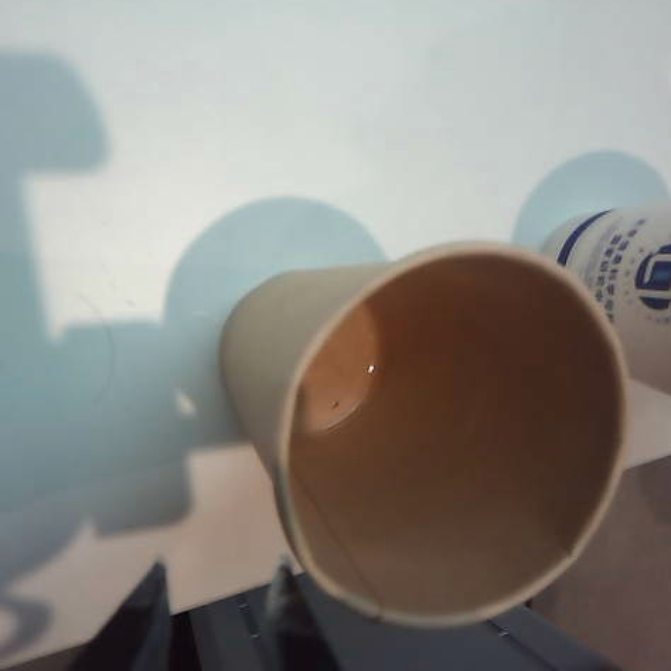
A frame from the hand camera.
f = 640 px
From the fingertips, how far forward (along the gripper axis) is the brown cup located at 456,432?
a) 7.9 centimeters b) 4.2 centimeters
a

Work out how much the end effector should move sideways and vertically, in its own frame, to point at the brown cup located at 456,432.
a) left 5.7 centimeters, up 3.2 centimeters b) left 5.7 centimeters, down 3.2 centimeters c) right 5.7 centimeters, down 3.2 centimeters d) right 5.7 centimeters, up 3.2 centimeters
c

